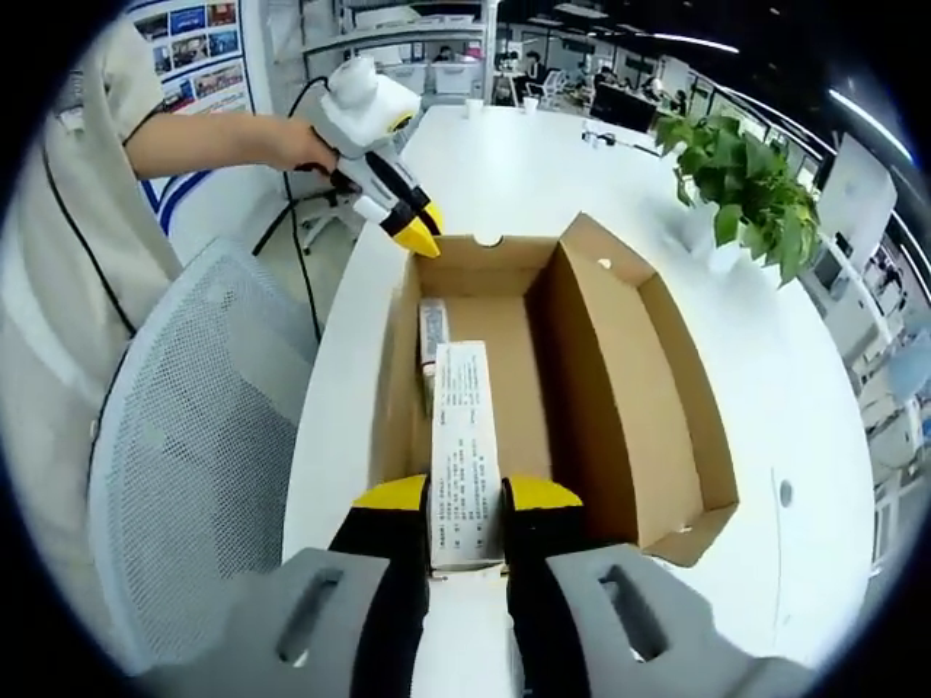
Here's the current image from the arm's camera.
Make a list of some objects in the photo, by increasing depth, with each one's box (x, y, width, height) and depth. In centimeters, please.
1. brown cardboard box: [371, 214, 367, 352]; 21.2 cm
2. small white box: [419, 298, 30, 118]; 29.9 cm
3. white paper cup: [466, 99, 17, 20]; 89.9 cm

